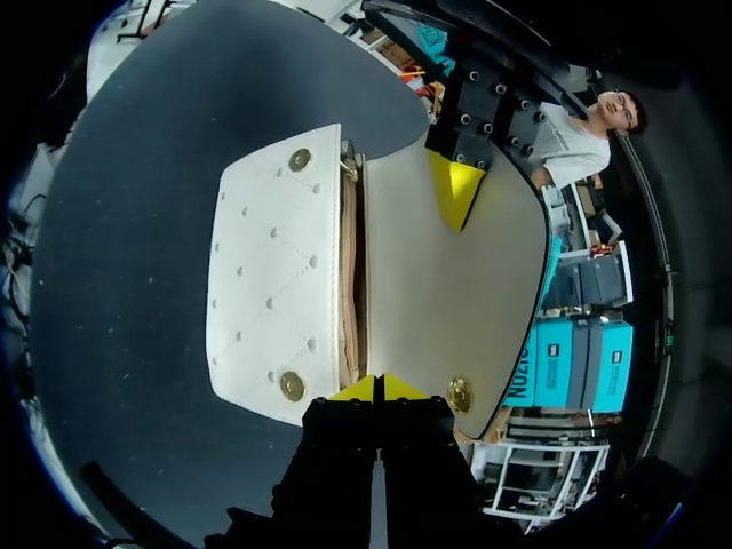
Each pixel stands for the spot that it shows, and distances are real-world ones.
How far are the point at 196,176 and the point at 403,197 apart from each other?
0.200 m

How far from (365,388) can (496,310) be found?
6.6 cm

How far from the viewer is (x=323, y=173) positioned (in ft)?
0.481

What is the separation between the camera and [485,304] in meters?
0.102

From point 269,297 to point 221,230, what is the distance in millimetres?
89

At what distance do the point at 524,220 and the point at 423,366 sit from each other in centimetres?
10.1

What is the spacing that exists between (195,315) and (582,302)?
1.346 metres

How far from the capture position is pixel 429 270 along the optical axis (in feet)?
0.460

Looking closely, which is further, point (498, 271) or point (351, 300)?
point (351, 300)

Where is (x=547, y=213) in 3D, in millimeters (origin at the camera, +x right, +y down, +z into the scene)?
(62, -26, 70)

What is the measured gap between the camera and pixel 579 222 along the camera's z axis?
5.768ft

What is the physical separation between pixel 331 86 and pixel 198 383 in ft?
1.514

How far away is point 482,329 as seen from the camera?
0.103 m

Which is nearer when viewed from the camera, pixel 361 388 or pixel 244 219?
pixel 361 388

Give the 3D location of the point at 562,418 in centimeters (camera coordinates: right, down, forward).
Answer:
(192.5, 141.3, 169.1)

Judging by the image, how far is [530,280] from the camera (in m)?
0.078

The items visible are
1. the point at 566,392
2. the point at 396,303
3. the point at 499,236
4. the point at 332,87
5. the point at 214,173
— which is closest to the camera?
the point at 499,236

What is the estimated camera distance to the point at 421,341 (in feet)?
0.472

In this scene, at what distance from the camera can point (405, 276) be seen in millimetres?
154

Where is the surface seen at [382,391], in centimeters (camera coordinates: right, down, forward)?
(0.2, 4.8, 9.9)

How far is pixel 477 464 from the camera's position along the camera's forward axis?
2.334 m

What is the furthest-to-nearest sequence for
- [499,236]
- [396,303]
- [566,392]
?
[566,392]
[396,303]
[499,236]

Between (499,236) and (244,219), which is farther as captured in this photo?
(244,219)
